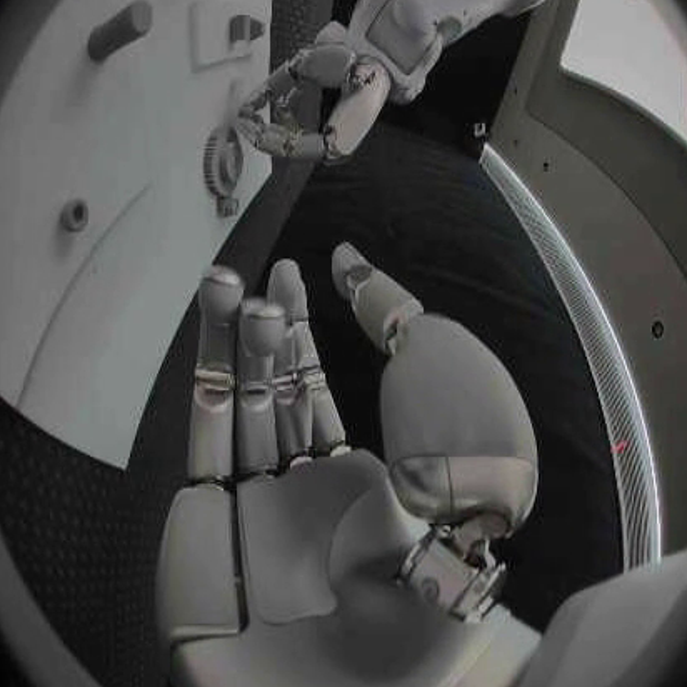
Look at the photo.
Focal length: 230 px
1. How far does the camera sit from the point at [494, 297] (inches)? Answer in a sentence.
The estimated depth of the point at [494, 297] from the camera is 37.1 inches.
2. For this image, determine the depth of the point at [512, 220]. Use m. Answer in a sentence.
Seen from the camera, the point at [512, 220] lies at a depth of 1.422 meters.
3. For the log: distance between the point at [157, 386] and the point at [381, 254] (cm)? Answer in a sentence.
The 3D distance between the point at [157, 386] and the point at [381, 254] comes to 91.2 centimeters.
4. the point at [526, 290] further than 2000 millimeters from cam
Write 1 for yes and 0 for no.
0
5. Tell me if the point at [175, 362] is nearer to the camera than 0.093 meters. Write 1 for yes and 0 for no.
0
